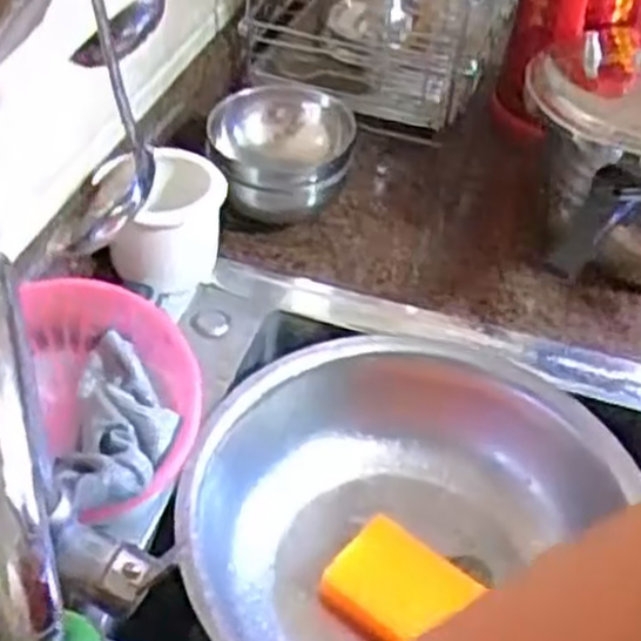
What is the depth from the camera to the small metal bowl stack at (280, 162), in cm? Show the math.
Edge pixels: (206, 146), (355, 146)
Real size parallel to the image plane ≈ 14.3 cm
Apparent size = 355 − 206 = 149 px
Focal length ≈ 930 px
Distance = focal length × real size ÷ apparent size = 930 × 14.3 ÷ 149 = 89.3 cm
